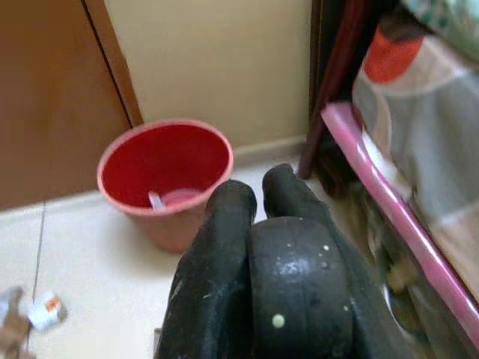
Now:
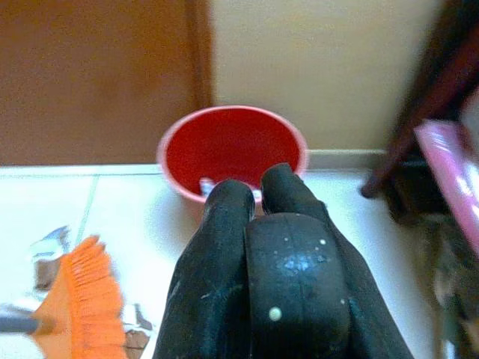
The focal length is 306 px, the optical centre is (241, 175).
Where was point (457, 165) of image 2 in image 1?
[356, 138]
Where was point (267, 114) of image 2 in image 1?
[194, 124]
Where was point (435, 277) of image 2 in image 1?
[368, 235]
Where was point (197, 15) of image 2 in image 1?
[105, 46]
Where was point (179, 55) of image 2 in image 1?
[98, 84]
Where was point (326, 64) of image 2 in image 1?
[235, 70]
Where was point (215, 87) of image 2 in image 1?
[140, 108]
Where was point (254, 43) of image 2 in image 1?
[165, 62]
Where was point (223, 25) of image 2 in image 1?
[132, 51]
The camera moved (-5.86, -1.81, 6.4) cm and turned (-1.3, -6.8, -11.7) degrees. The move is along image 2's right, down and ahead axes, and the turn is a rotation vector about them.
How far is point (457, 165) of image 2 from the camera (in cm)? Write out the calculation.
Same point in image 1: (356, 138)
Lens distortion: small
Without the rotation = (356, 138) rotated by (1.3, 6.8, 11.7) degrees = (406, 158)
Disparity in x = 406 - 457 = -51 px
Pixels from centre = 406 - 241 = 165 px
Depth = (focal length × move right - pixels from centre × move ahead) / disparity = (306 × (-5.86) - 165 × 6.4) / (-51) = (-1793.16 - 1056) / (-51) = -2849.16 / (-51) = 55.9 cm
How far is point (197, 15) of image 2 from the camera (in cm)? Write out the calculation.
Same point in image 1: (105, 46)
Lens distortion: small
Without the rotation = (105, 46) rotated by (1.3, 6.8, 11.7) degrees = (173, 22)
Disparity in x = 173 - 197 = -24 px
Pixels from centre = 173 - 241 = -68 px
Depth = (focal length × move right - pixels from centre × move ahead) / disparity = (306 × (-5.86) - (-68) × 6.4) / (-24) = (-1793.16 - (-435.2)) / (-24) = -1357.96 / (-24) = 56.6 cm
